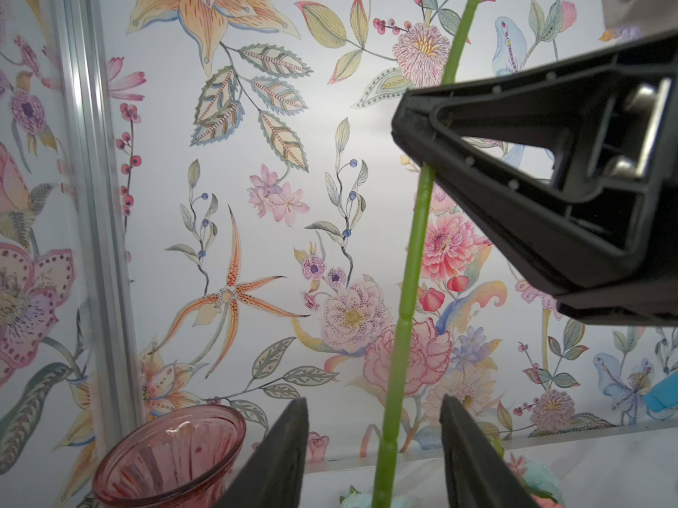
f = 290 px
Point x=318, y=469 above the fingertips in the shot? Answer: no
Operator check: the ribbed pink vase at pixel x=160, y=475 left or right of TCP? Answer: left
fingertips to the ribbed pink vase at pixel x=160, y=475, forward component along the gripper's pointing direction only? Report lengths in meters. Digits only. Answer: 0.073
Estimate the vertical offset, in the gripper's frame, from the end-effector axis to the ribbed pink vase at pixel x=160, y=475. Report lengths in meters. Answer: down by 0.175
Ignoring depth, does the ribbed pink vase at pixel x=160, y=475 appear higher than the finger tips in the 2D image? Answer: no
